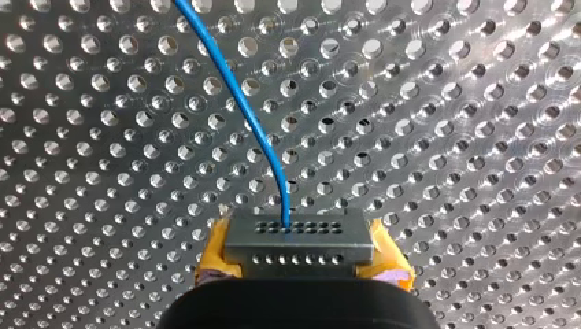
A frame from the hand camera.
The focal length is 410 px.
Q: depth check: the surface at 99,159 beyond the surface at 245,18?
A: Yes.
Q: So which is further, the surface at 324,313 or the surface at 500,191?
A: surface at 500,191
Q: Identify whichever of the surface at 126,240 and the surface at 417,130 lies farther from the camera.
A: surface at 126,240
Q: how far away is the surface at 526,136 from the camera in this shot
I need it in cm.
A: 21.4
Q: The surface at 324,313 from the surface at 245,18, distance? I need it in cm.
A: 15.8
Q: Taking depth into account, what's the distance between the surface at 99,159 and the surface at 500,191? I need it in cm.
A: 23.1
